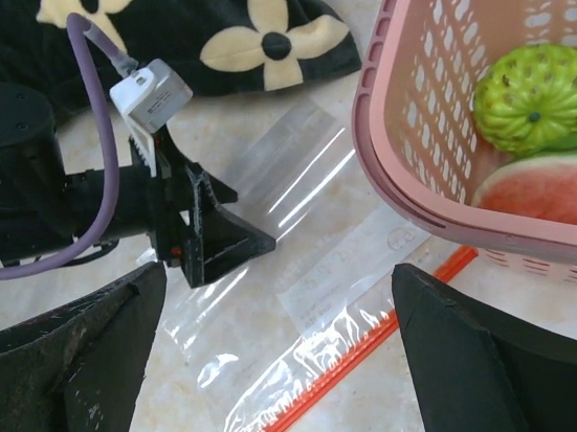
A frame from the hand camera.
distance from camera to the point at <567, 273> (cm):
22.9
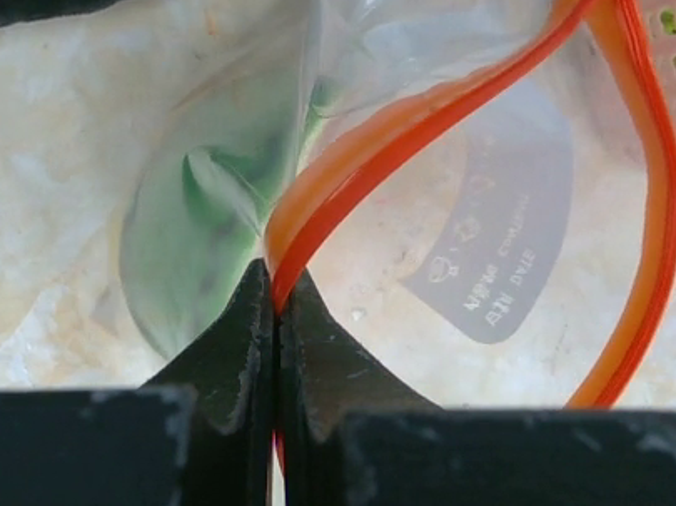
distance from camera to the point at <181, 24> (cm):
34.9
